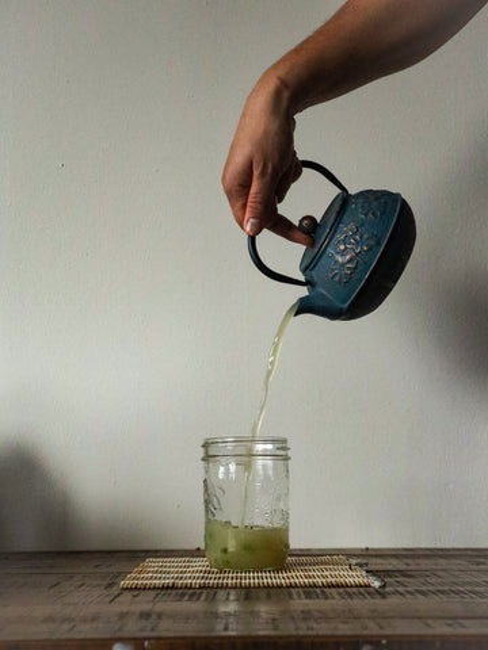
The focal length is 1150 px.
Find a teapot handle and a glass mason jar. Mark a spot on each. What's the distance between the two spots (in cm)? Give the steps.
Teapot handle: pixel (254, 239), depth: about 109.0 cm
Glass mason jar: pixel (246, 501), depth: about 108.8 cm
Gap in the image plane: about 25.0 cm
Depth gap = 109.0 - 108.8 = 0.2 cm
Straight-line distance = sqrt(gap in the image plane^2 + depth gap^2) = sqrt(25.0^2 + 0.2^2) = 25.0 cm
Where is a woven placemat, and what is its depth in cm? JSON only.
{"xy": [246, 580], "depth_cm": 99.7}
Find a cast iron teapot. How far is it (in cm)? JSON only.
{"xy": [350, 252], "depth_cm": 107.1}
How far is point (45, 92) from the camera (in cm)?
135.3
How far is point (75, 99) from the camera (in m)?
1.350
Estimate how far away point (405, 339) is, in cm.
131.5
